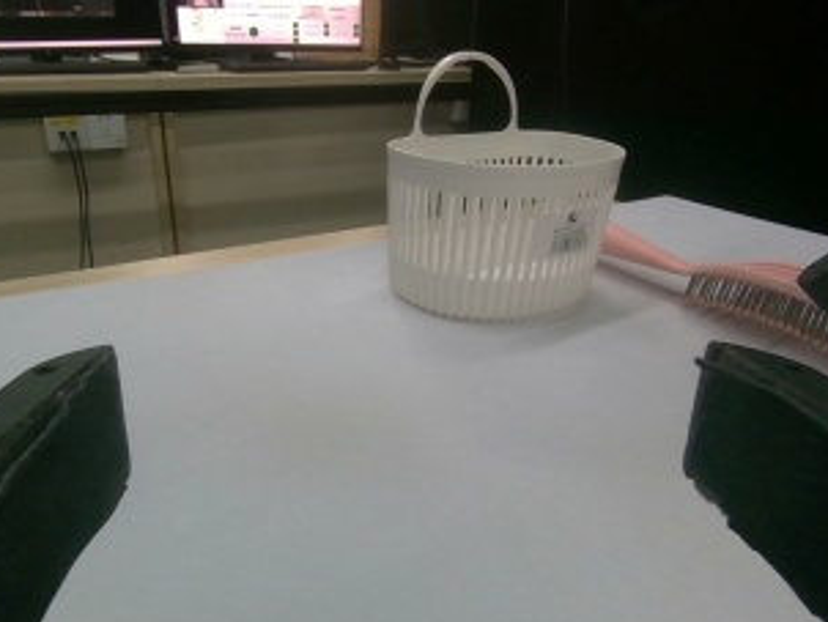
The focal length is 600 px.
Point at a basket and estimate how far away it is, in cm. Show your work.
Pixel: (503, 226)
Edges: (388, 164), (605, 222)
Apparent size = √((605 - 388)² + (222 - 164)²) = 225 px
Physical size ≈ 14.0 cm
Depth = focal length · physical size / apparent size = 600 · 14.0 / 225 = 37.3 cm
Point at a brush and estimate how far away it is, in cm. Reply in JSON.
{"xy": [793, 308], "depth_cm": 35.4}
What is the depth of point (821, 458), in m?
0.067
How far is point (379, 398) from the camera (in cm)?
30.0
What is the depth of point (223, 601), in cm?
19.4
